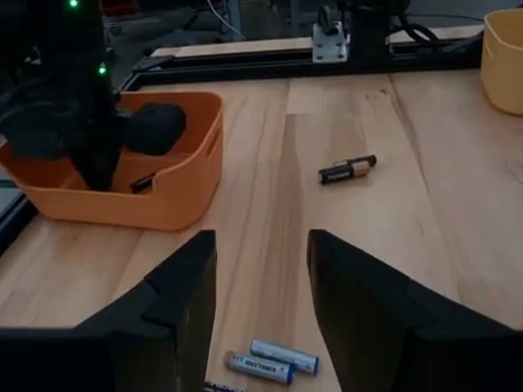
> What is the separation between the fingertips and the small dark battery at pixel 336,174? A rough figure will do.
28cm in a straight line.
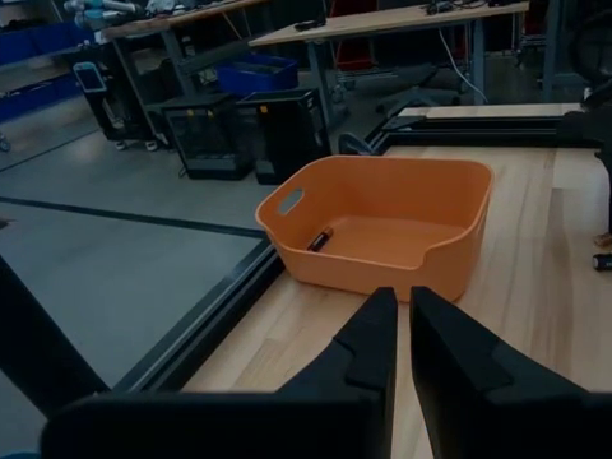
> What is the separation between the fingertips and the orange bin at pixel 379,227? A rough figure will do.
36cm in a straight line.
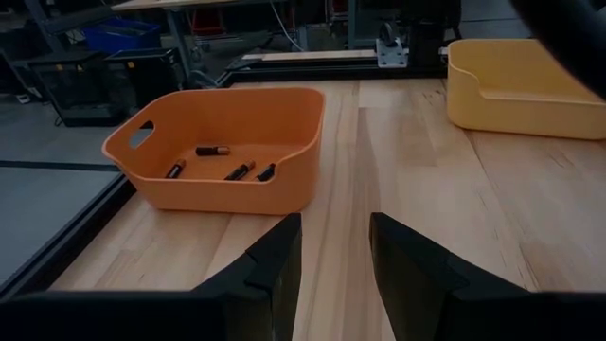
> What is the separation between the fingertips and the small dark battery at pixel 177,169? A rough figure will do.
30cm in a straight line.
